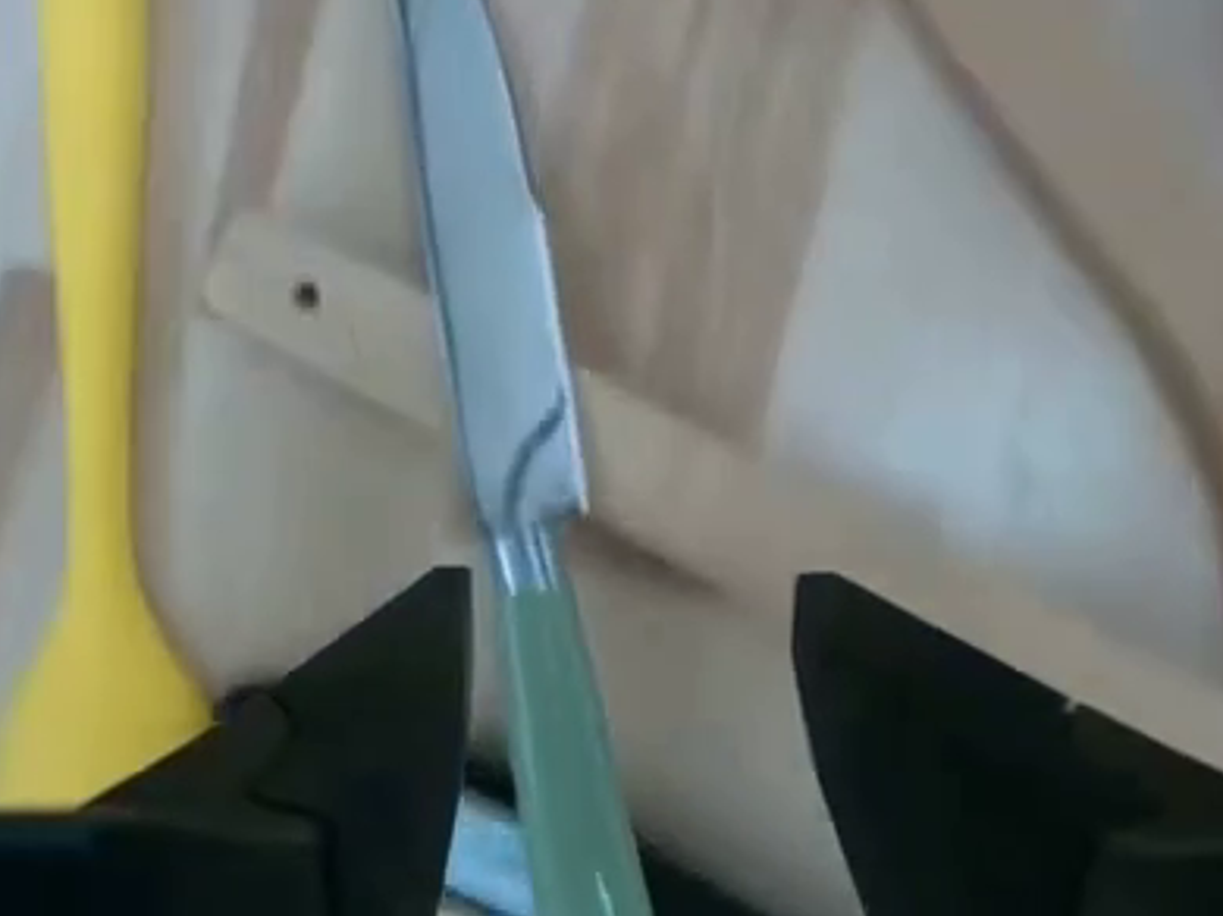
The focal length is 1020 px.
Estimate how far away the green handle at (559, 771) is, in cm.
15.4
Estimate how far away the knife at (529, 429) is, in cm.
16.7
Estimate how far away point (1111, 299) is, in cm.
16.6
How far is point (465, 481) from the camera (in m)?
0.171
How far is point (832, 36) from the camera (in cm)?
16.9
